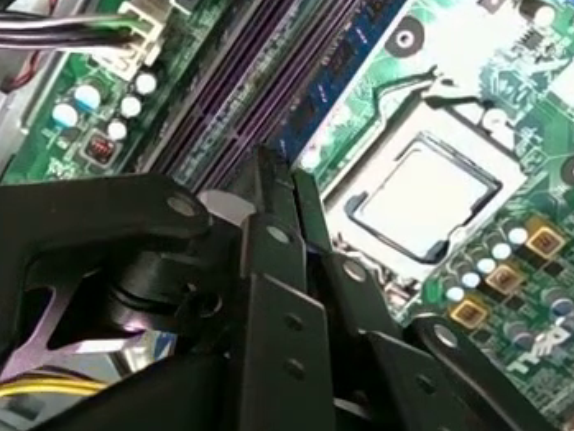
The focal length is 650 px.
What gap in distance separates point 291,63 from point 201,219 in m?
0.091

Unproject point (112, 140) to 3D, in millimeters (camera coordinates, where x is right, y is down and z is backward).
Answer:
(-54, -23, -200)

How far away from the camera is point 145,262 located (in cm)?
10.8

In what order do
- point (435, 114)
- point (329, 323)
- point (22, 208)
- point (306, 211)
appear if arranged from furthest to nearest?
point (435, 114) → point (306, 211) → point (329, 323) → point (22, 208)

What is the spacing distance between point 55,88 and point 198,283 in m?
0.117

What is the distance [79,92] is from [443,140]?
0.368ft

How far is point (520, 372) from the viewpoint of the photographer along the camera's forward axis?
0.263m

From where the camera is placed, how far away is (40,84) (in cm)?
20.6

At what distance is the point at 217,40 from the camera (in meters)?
0.188

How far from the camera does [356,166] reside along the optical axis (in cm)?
21.2

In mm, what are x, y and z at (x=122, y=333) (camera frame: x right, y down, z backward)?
(-28, 20, -110)

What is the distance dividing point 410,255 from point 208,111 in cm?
8.5

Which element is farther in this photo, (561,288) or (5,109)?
(561,288)

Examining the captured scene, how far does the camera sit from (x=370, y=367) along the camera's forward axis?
101 millimetres

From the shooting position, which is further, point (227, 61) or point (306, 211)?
point (227, 61)

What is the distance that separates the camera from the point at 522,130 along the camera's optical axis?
0.700 ft

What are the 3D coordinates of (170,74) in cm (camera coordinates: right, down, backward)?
(-3.5, -4.2, -19.4)

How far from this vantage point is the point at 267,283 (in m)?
0.102

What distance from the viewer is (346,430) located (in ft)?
0.300

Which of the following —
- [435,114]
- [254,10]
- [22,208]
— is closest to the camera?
[22,208]

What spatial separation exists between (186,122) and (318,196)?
0.056 metres

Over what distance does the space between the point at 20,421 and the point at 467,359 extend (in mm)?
231
